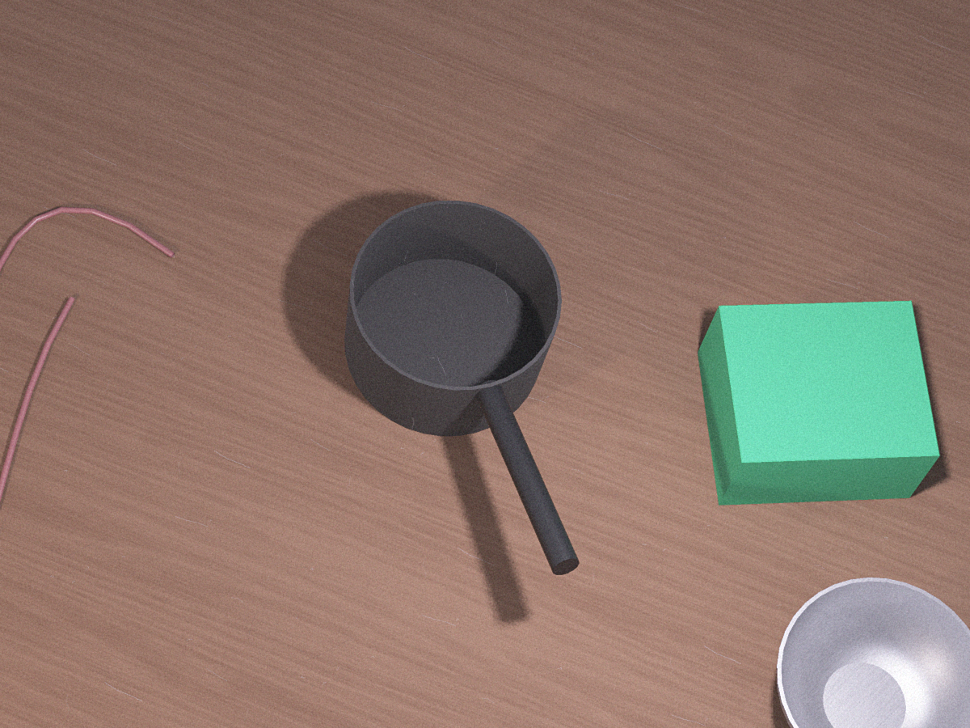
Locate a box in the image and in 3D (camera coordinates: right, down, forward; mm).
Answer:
(816, 402), at (265, 31, 1980)

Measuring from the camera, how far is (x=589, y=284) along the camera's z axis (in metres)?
2.10

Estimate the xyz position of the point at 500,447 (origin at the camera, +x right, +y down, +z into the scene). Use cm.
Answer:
(1.2, 6.5, 192.1)

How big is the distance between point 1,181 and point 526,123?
45.4 centimetres

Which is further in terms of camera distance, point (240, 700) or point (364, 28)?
point (364, 28)

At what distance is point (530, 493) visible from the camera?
6.203 feet

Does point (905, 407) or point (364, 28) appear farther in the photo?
point (364, 28)

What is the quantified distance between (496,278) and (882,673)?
0.46 meters

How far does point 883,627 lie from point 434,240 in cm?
48.4

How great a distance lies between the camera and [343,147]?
6.995ft

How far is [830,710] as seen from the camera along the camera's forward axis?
196.0 cm

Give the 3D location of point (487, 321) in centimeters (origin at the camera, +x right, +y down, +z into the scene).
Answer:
(0.2, -3.5, 207.2)

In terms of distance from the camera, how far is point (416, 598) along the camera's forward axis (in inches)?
77.26

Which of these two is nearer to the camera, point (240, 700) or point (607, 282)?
point (240, 700)

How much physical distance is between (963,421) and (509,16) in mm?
536

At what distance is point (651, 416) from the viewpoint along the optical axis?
6.748ft

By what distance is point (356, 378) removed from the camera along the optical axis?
2024 mm

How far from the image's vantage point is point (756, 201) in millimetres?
2159
